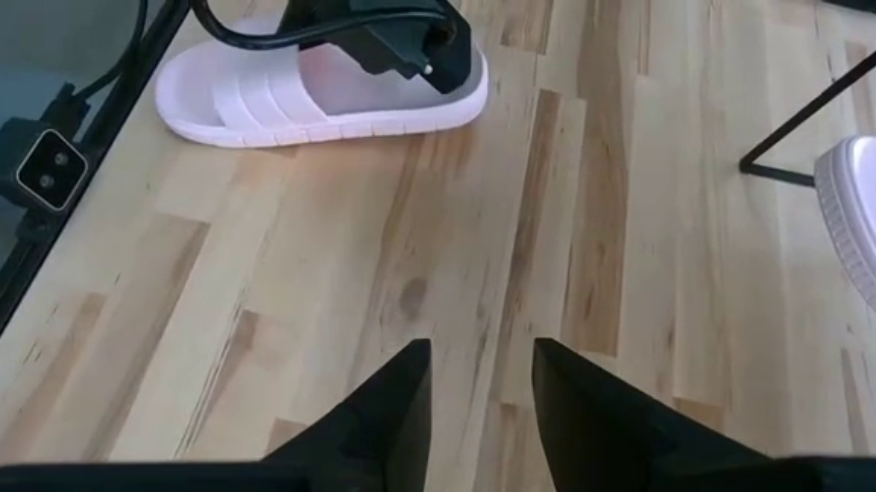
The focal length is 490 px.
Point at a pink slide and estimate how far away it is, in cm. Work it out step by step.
Pixel: (242, 99)
Opposite edges: (156, 91), (484, 102)
Span in the image = √((484 − 156)² + (102 − 91)²) = 328 px
Physical span ≈ 25.7 cm
Distance = focal length × physical span ÷ span in the image = 490 × 25.7 ÷ 328 = 38.4 cm
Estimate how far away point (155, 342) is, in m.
0.322
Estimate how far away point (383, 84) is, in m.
0.389
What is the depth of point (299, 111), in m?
0.351
